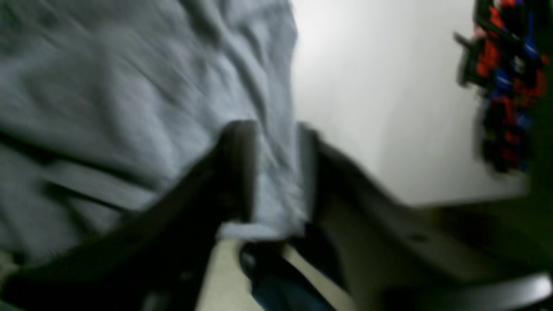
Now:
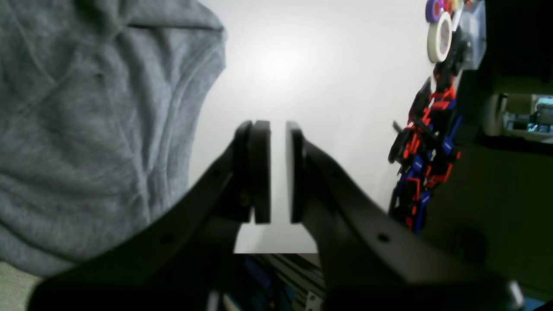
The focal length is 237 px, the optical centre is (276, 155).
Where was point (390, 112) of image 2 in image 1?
[446, 24]
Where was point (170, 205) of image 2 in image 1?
hidden
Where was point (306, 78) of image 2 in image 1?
[325, 11]
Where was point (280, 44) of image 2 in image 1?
out of view
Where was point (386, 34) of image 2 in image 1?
out of view
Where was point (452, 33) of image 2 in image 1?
out of view
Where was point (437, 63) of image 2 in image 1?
out of view
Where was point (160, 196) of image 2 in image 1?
hidden
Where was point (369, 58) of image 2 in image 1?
out of view
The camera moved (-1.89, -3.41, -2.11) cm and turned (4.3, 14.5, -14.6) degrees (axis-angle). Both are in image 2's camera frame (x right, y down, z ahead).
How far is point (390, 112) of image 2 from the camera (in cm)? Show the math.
In image 1: (446, 24)
Lens distortion: small
Without the rotation = (446, 24) rotated by (-4.3, -14.5, 14.6) degrees = (385, 94)
Disparity in y = 94 − 112 = -18 px
Pixels from centre = 94 − 155 = -61 px
Depth = (focal length × move down − pixels from centre × move ahead) ÷ disparity = (237 × (-3.41) − (-61) × (-2.11)) ÷ (-18) = (-808.17 − 128.71) ÷ (-18) = -936.88 ÷ (-18) = 52.0 cm
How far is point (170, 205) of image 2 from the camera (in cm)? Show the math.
In image 1: hidden, so can't triangulate
Estimated depth ≈ 23.4 cm
